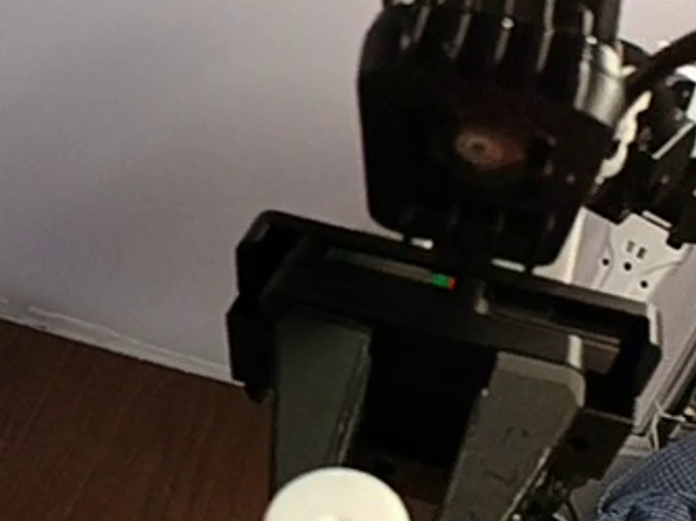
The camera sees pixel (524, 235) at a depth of twelve centimetres.
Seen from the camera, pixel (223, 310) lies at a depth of seventy-five centimetres.
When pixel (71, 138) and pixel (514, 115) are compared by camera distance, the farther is pixel (71, 138).
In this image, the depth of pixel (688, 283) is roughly seventy-two centimetres.
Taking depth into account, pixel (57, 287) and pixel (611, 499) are sixty-four centimetres apart.
